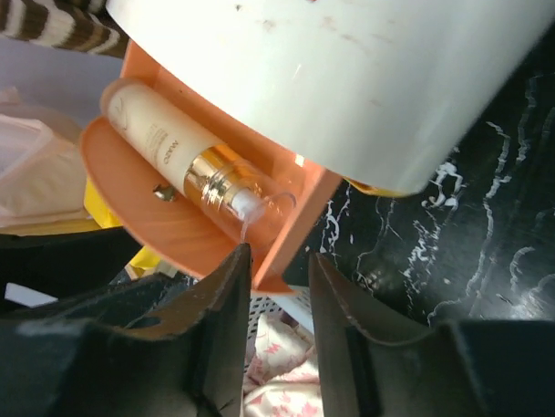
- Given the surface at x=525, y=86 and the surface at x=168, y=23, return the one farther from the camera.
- The more distant is the surface at x=525, y=86.
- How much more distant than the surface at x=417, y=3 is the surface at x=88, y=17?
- I'd say 13.4 centimetres.
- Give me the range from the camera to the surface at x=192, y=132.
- The surface at x=192, y=132 sits about 22.3 centimetres away.
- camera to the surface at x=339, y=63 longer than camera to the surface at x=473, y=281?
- no
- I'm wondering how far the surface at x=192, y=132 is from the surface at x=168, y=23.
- Close to 7.6 centimetres.
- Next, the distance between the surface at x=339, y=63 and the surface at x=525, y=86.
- Just about 23.2 centimetres.
